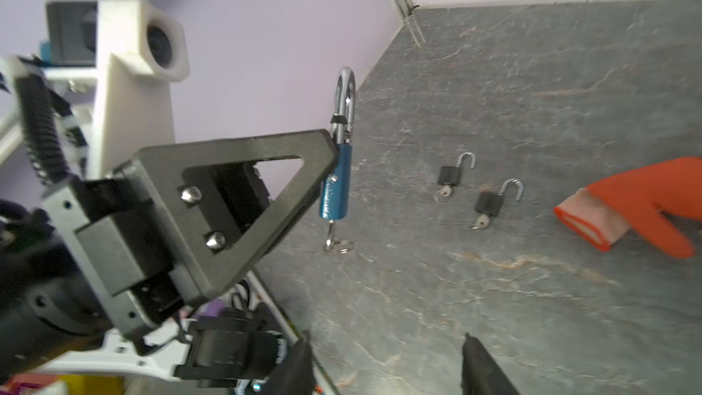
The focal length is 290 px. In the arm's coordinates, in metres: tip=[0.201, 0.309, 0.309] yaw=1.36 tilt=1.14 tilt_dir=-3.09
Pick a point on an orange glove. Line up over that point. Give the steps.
Orange glove: at (691, 187)
Spot straight below the gripper: (522, 384)
Gap right in the picture ≈ 0.203 m
Gap up in the picture ≈ 0.149 m
Picture right, in the arm's axes = (cos(yaw), sin(yaw)) = (cos(1.36), sin(1.36)) = (0.209, 0.978)
Picture up, in the arm's axes = (-sin(yaw), cos(yaw)) = (-0.978, 0.209)
Move = gap right * picture right + gap up * picture up = 0.203 * (0.209, 0.978) + 0.149 * (-0.978, 0.209) = (-0.103, 0.230) m
Target = tip + move = (0.201, 0.309) + (-0.103, 0.230) = (0.098, 0.539) m
Length of the move = sqrt((-0.103)^2 + 0.230^2) = 0.252 m
Lined up to begin with (within 0.02 m)? 0.252 >= 0.02, so no
